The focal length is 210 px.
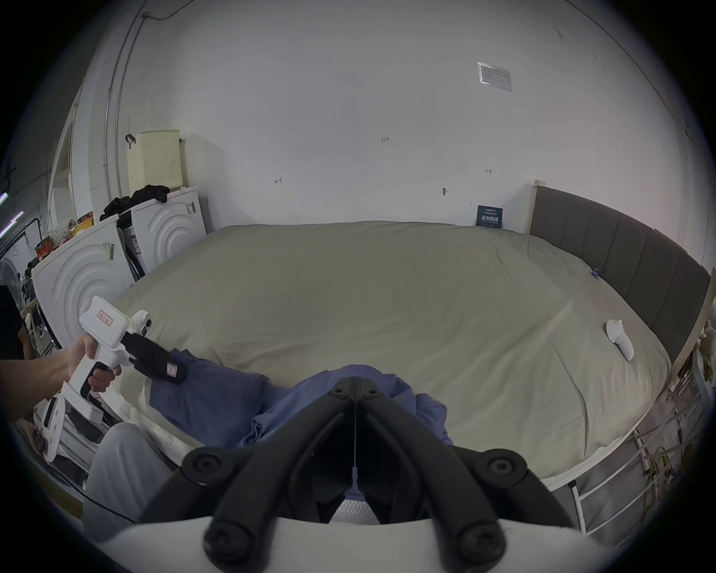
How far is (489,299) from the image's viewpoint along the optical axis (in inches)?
17.57

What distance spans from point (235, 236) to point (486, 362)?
3.845 ft

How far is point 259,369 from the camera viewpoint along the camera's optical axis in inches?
11.90

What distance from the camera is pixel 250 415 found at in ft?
0.671

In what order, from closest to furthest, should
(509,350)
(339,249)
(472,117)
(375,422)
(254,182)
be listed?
(375,422) → (509,350) → (339,249) → (472,117) → (254,182)

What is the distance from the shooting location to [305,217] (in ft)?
4.014

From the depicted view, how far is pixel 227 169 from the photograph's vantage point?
1.100 metres

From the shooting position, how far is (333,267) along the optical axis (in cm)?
60.9

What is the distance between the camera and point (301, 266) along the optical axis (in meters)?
0.620

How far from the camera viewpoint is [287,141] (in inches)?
39.35

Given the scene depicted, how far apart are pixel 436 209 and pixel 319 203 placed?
67.5cm

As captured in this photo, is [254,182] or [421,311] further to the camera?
[254,182]

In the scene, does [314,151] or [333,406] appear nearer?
[333,406]

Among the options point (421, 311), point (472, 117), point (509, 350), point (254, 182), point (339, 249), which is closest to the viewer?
point (509, 350)

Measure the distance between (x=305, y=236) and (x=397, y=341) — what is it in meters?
0.701

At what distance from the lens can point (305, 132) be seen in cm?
96.8

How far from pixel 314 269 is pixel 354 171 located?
75.4 cm

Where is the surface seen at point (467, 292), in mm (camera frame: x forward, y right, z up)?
(475, 267, -13)

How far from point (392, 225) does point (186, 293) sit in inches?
35.93

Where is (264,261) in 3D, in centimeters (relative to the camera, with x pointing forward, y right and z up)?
(66.9, -31.5, 8.5)

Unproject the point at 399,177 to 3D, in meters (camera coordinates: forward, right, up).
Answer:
(1.049, 0.229, 0.602)

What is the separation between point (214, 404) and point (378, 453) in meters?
0.245

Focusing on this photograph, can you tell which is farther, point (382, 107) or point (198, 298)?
point (382, 107)
